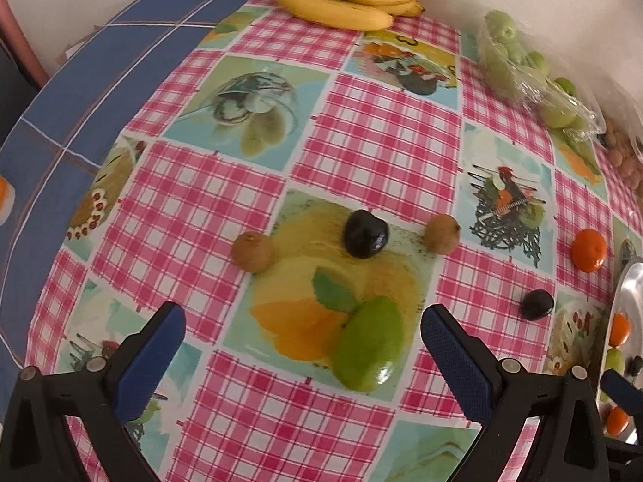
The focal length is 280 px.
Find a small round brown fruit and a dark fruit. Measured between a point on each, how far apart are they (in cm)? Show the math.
Small round brown fruit: at (253, 253), depth ≈ 16.2 cm
Dark fruit: at (364, 234), depth ≈ 16.5 cm
Difference in the image plane ≈ 6.5 cm
Depth difference = 16.5 - 16.2 = 0.3 cm
Straight-line distance = √(difference in the image plane² + depth difference²) = √(6.5² + 0.3²) = 6.5 cm
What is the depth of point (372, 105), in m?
0.225
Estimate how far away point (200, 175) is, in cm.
20.2
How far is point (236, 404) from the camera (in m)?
0.146
